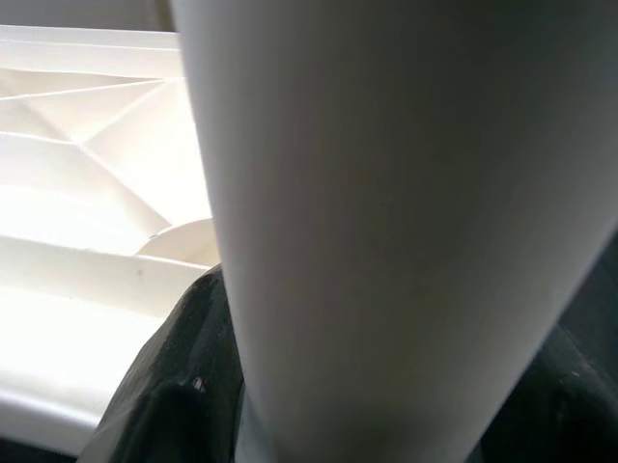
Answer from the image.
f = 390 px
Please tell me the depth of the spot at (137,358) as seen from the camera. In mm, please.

65 mm

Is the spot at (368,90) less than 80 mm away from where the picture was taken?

Yes

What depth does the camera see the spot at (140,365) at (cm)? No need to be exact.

6 cm

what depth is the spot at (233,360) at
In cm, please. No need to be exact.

6 cm

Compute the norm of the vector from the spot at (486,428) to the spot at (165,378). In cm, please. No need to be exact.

5 cm

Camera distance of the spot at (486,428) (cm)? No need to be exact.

6 cm

